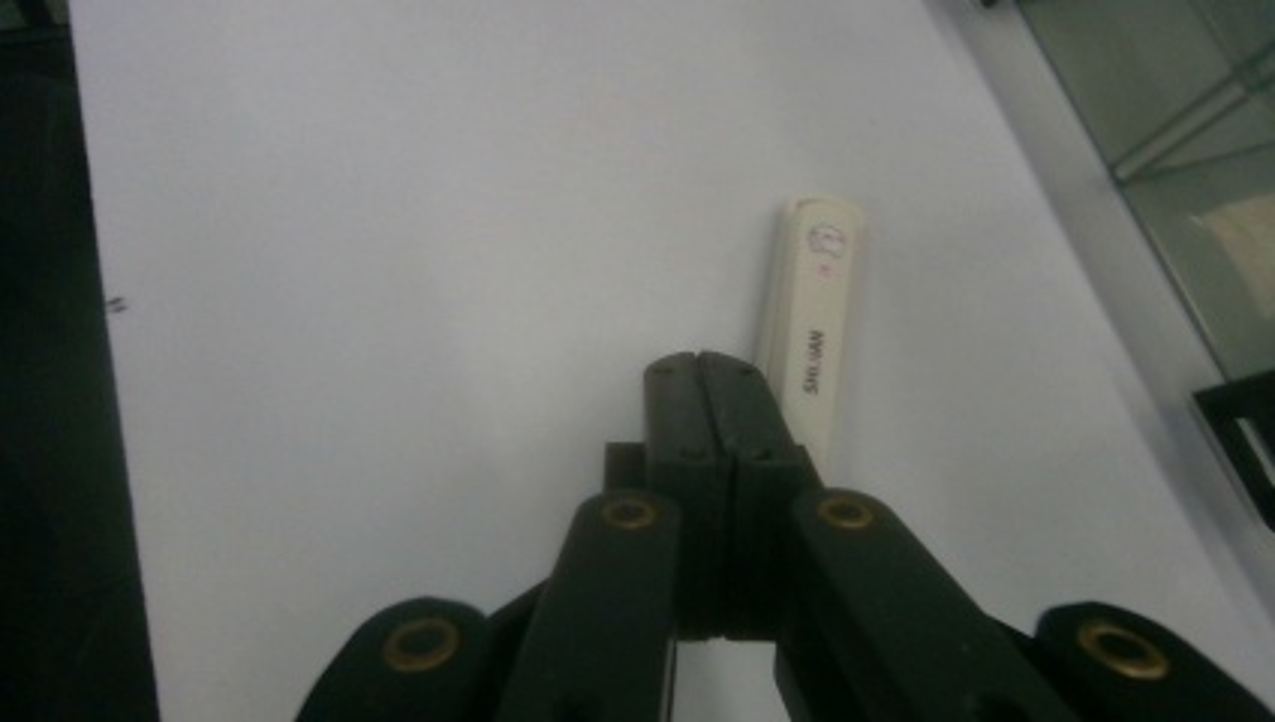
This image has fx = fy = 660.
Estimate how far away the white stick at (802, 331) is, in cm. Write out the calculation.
True size ≈ 1.5 cm
Opposite edges: (763, 326), (843, 338)
Size in the image = √((843 − 763)² + (338 − 326)²) = 81 px
Distance = focal length × true size / size in the image = 660 × 1.5 / 81 = 12.2 cm
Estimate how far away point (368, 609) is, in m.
0.106
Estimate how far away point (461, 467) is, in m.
0.113
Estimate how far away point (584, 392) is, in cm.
11.7
